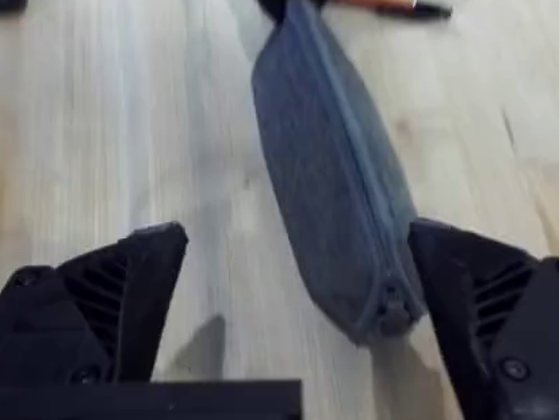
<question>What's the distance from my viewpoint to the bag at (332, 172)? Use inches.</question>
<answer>11.2 in or so.</answer>
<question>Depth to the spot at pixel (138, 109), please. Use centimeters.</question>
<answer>Depth: 39.0 cm.</answer>
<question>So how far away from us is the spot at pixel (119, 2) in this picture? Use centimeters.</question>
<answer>Approximately 42.5 cm.</answer>
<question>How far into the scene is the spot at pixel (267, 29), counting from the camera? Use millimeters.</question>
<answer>About 416 mm from the camera.</answer>
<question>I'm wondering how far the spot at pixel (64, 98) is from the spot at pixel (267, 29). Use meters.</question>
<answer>Estimated: 0.173 m.</answer>
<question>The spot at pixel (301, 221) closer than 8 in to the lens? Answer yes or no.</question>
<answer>No</answer>
